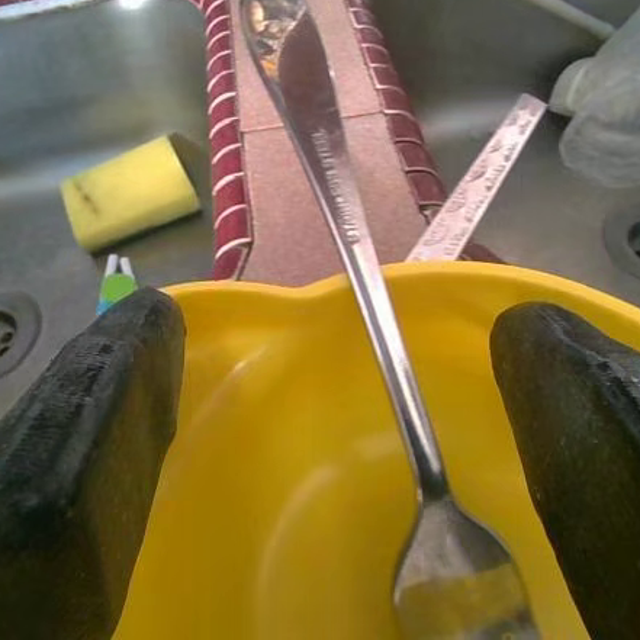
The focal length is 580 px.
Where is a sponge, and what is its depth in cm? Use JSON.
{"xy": [141, 190], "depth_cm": 42.6}
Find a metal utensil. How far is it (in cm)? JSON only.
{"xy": [456, 585], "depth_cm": 10.2}
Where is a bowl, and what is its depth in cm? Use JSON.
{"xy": [282, 508], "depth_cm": 13.0}
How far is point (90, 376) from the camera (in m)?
0.072
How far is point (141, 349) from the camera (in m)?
0.082
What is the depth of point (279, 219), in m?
0.215
